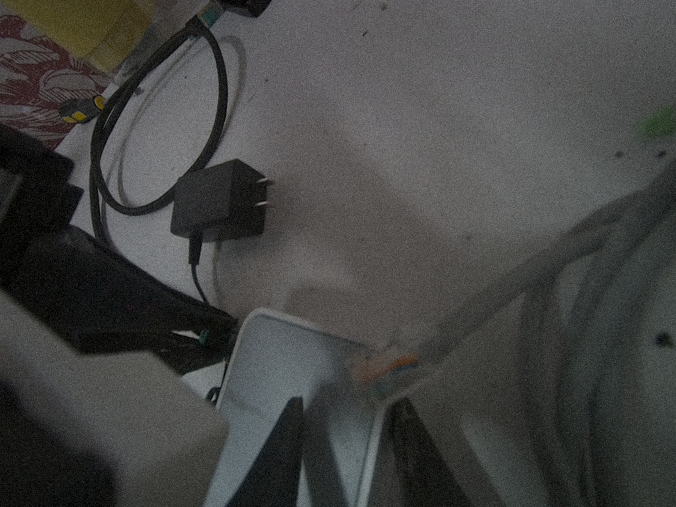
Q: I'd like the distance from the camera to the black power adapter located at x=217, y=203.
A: 15.4 cm.
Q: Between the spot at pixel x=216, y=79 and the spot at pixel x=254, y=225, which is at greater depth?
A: The spot at pixel x=216, y=79.
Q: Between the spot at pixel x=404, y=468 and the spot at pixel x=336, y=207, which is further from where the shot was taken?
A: The spot at pixel x=336, y=207.
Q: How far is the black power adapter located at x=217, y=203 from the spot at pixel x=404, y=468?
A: 13.8 cm.
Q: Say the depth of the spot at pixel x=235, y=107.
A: 22.3 cm.
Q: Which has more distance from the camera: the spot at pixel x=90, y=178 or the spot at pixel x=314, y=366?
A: The spot at pixel x=90, y=178.
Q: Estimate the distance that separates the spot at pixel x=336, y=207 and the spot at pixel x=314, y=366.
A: 7.6 cm.
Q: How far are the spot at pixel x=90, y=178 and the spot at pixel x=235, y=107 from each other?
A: 18.6 cm.
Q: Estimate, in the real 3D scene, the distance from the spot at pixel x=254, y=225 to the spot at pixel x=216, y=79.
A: 16.9 cm.
